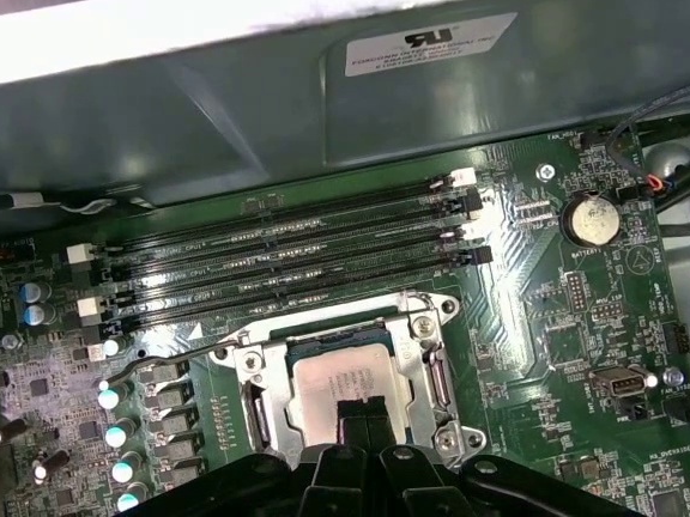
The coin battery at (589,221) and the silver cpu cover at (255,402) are 15 cm apart.
